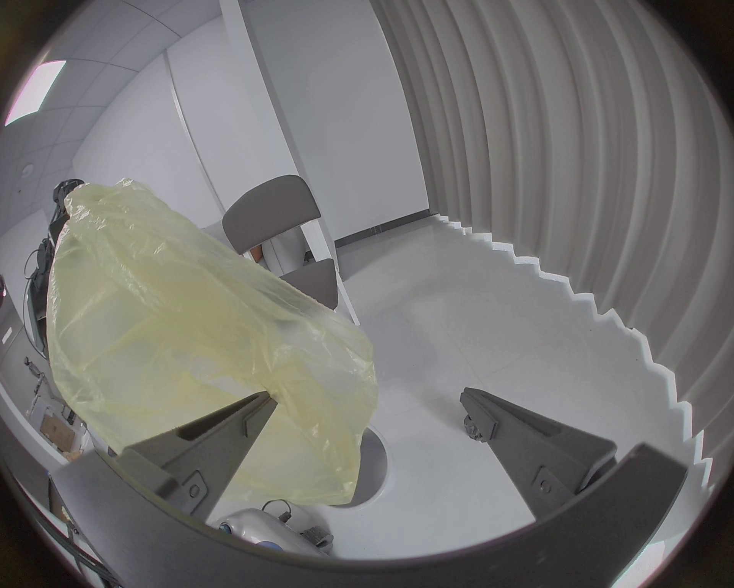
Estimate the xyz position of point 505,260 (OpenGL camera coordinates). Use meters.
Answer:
(0.911, 0.222, -1.128)

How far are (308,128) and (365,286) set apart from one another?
155.7cm

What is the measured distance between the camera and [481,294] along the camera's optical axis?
970 millimetres

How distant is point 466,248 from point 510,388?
42.85 inches

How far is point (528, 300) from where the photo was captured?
32.30 inches

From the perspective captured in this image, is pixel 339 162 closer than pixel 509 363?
No

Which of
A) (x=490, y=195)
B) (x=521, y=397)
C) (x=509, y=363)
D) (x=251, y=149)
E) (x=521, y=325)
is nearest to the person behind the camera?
(x=521, y=397)

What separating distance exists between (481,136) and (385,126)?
0.999 metres

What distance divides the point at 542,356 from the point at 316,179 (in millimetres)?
2115

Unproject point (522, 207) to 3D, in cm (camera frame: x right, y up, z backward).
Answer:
(87.8, 49.0, -88.2)

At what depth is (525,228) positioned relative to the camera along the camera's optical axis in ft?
3.074

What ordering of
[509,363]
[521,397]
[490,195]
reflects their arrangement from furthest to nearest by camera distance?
1. [490,195]
2. [509,363]
3. [521,397]

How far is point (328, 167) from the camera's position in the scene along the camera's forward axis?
1678mm

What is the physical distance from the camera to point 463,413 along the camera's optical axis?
56.7 centimetres

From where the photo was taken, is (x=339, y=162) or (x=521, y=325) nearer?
(x=521, y=325)

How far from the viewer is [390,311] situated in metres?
1.098

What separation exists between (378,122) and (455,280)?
64.23 inches

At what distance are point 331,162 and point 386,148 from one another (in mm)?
550

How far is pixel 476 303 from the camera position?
938 mm

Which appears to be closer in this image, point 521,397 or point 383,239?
point 521,397

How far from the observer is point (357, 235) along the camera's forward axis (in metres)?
2.091

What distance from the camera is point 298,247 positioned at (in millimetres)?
1632

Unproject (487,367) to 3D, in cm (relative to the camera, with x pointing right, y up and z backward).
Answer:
(46.7, -28.3, -66.6)
